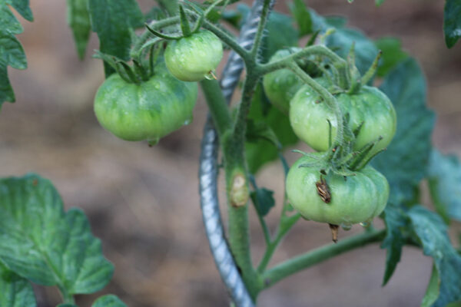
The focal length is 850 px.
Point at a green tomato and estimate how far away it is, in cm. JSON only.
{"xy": [336, 194], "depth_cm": 40.8}
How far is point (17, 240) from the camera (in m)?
0.518
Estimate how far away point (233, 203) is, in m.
0.500
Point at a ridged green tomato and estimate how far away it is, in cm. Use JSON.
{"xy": [145, 106], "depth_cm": 44.1}
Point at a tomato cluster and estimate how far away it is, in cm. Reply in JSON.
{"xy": [327, 166], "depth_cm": 41.2}
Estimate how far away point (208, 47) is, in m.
0.409
